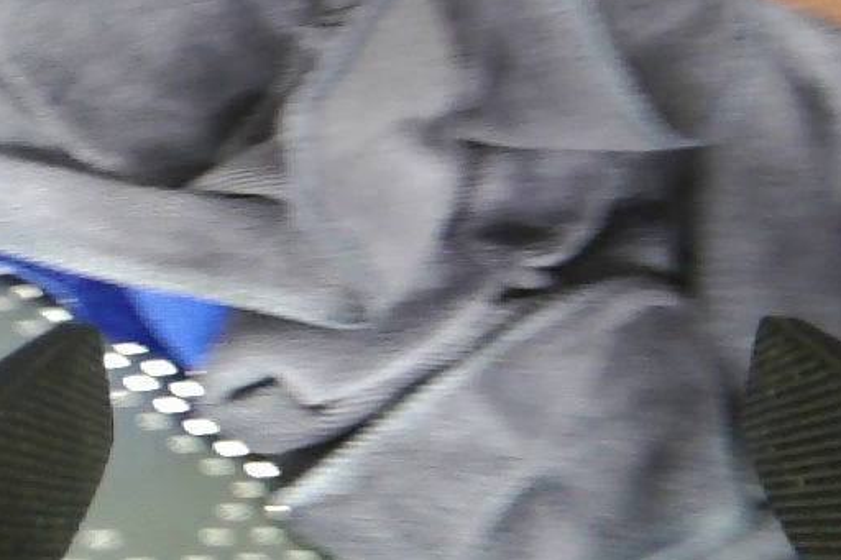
For the tool tip to get to the crumpled towel at x=445, y=137, move it 1 cm right, 1 cm up and 9 cm forward.
